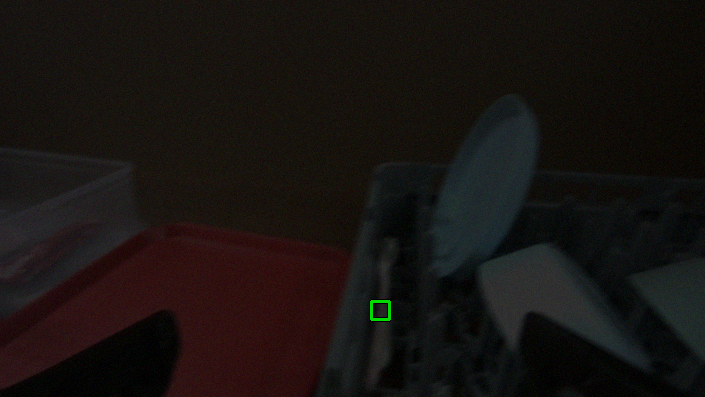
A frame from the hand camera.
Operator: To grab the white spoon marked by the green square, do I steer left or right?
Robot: right
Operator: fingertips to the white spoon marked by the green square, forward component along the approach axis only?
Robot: 165 millimeters
